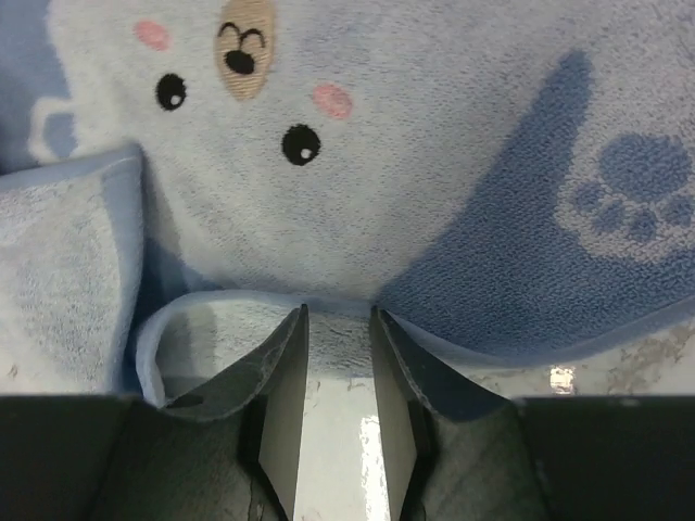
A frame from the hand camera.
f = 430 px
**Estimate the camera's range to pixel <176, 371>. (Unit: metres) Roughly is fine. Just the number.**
0.18

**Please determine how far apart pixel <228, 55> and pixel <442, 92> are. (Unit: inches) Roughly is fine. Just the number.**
3

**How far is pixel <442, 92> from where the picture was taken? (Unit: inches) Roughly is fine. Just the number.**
5

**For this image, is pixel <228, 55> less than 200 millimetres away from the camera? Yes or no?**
yes

